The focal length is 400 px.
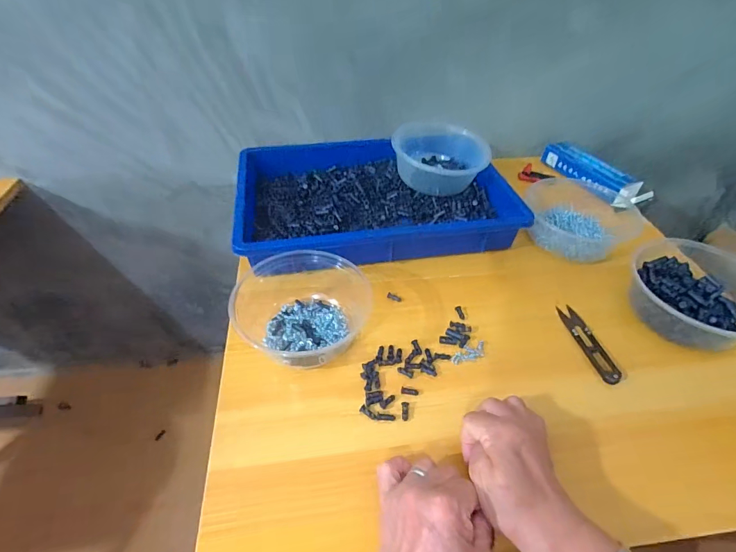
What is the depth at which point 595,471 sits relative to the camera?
34.6cm

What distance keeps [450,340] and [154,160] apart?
57.5 centimetres

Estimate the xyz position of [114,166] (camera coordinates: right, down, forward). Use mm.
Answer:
(-425, -184, 676)

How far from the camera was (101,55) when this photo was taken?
0.563 m

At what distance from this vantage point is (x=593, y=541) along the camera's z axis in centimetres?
26.0

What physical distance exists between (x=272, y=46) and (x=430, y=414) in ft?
1.765

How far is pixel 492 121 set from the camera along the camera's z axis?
0.706 m

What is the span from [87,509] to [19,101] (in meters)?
0.740

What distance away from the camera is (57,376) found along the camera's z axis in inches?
37.11

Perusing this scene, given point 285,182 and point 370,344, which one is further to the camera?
point 285,182

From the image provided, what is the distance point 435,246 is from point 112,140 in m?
0.546

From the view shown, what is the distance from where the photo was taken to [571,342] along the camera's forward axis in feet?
1.428

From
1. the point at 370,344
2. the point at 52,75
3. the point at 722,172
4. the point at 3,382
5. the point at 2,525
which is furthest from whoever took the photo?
the point at 3,382

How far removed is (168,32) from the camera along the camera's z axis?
55.0 cm

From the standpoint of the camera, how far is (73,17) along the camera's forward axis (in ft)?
1.724

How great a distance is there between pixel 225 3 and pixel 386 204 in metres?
0.341

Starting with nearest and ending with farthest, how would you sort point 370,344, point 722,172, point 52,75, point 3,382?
point 370,344
point 52,75
point 722,172
point 3,382

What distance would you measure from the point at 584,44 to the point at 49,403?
1296 mm

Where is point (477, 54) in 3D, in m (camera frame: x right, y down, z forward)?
(0.173, -0.352, 0.637)

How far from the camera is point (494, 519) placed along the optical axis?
0.278 metres

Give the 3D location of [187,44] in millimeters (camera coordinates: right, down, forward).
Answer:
(-252, -324, 561)

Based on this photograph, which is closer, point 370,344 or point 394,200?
point 370,344

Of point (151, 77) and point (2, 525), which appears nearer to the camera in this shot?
point (151, 77)
